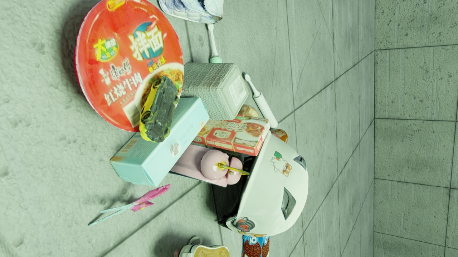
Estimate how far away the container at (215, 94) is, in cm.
62.0
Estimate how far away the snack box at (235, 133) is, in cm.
64.1
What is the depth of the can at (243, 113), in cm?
77.3
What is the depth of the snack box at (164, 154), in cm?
55.1
